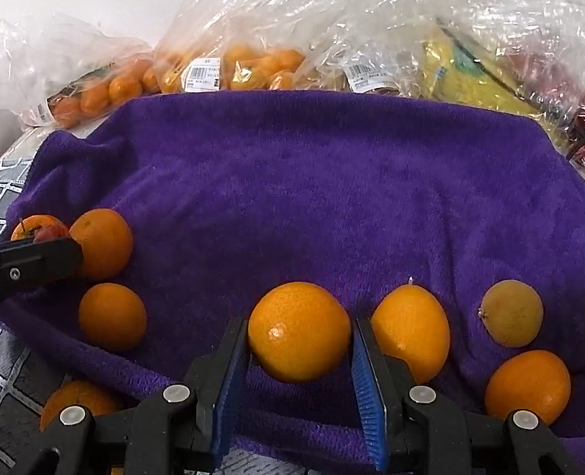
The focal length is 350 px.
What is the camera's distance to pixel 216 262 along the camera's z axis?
0.179 meters

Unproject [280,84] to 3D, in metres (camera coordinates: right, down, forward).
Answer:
(-0.011, -0.132, 0.281)

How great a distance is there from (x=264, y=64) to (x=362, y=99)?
0.118m

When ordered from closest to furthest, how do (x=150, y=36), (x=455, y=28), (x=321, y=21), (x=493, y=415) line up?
(x=493, y=415) < (x=455, y=28) < (x=321, y=21) < (x=150, y=36)

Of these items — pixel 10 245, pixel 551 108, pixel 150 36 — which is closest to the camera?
pixel 10 245

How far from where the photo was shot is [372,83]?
0.810 ft

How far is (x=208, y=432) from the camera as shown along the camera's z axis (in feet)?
0.221

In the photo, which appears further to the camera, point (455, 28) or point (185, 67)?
point (185, 67)

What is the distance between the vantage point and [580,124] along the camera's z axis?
193mm

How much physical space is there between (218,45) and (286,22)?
0.234 feet

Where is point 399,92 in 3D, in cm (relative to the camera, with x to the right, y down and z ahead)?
(8.1, -11.1, 24.1)

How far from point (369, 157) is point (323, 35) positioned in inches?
5.65

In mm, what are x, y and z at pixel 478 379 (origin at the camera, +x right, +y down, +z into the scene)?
(73, 56, 115)

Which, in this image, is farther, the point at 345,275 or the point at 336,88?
the point at 336,88

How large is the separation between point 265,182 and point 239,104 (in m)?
0.072

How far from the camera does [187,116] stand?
0.840 ft

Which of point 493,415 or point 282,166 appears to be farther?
point 282,166

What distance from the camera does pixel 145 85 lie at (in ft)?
1.179

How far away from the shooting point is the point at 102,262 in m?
0.165

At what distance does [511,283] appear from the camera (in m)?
0.120

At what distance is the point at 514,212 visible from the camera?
16.8 centimetres

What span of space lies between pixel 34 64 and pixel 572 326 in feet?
1.422

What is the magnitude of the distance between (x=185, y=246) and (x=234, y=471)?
0.394 ft
